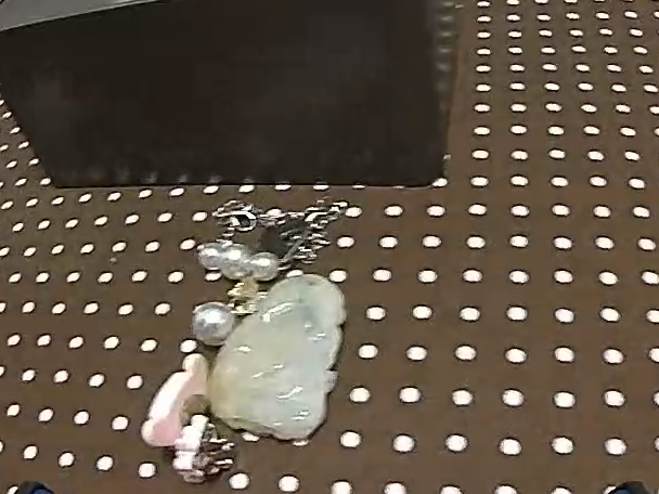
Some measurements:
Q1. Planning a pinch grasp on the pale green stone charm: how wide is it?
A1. About 27mm

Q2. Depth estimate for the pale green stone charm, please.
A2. About 154mm

